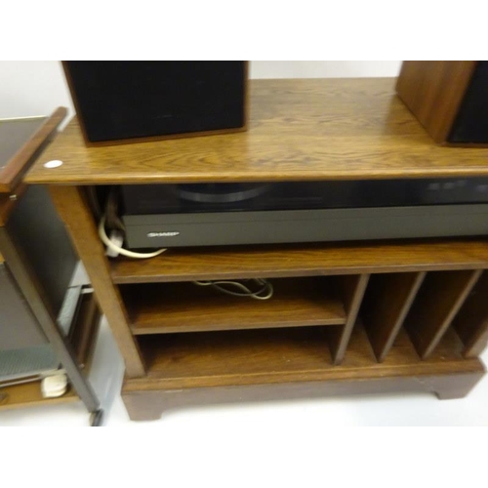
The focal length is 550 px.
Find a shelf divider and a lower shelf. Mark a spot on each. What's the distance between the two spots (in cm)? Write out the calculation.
Shelf divider: pixel (387, 307), depth ≈ 117.9 cm
Lower shelf: pixel (286, 368), depth ≈ 124.9 cm
Difference in the image plane ≈ 25.9 cm
Depth difference = 124.9 - 117.9 = 7.0 cm
Total distance = sqrt(difference in the image plane^2 + depth difference^2) = sqrt(25.9^2 + 7.0^2) = 26.8 cm
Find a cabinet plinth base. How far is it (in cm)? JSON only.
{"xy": [289, 391], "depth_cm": 127.7}
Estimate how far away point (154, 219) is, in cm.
95.6
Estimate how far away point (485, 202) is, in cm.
97.0
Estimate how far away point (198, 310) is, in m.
1.13
